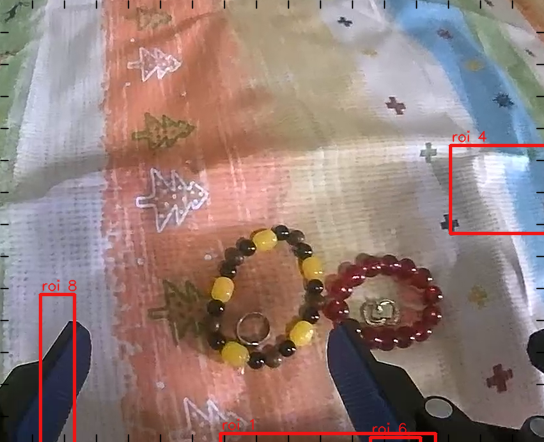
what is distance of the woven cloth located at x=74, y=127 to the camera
24.4 cm

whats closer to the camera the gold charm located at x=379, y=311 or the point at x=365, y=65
The gold charm located at x=379, y=311

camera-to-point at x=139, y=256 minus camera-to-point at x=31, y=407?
14.7 cm

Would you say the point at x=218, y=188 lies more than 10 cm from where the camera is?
Yes

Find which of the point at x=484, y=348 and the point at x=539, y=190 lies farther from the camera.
The point at x=539, y=190

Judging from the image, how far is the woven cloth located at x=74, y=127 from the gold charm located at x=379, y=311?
23.6 cm

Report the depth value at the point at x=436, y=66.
34.7 cm

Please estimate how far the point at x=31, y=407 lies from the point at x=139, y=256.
15.1 cm

